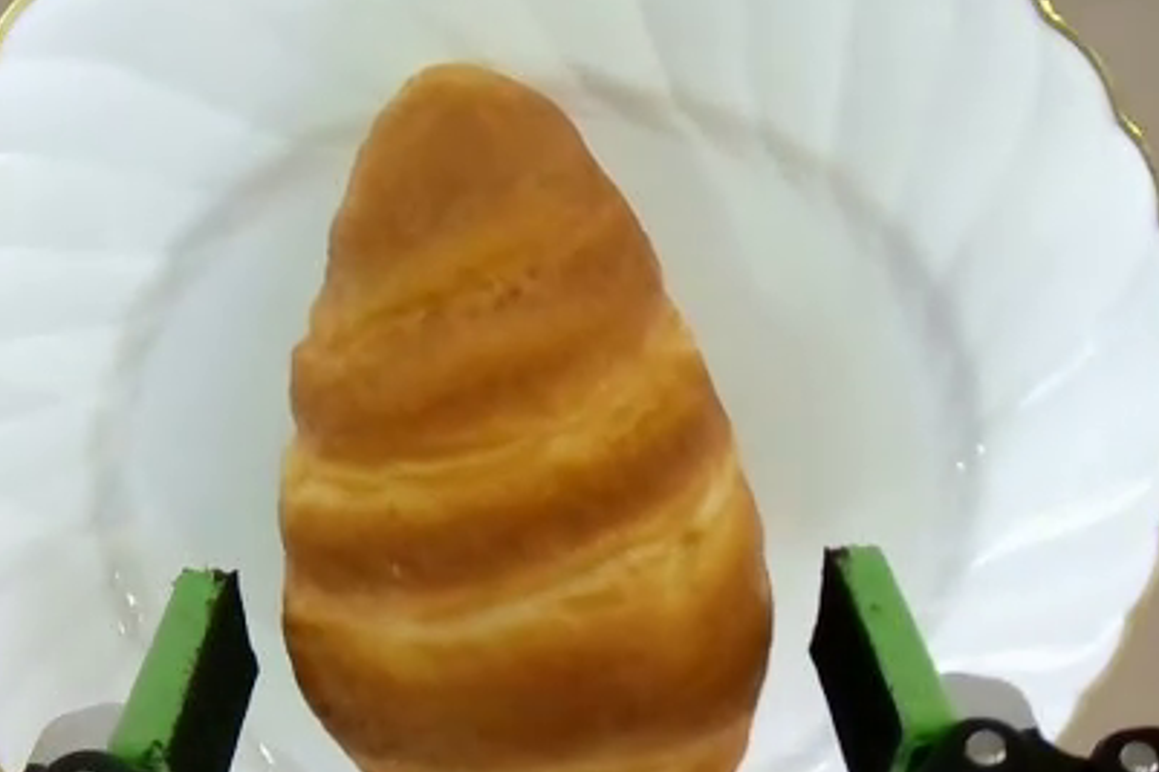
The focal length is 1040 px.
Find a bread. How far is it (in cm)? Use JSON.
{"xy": [521, 455], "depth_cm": 11.9}
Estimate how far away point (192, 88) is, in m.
0.13
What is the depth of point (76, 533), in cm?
16.1
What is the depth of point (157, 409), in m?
0.15
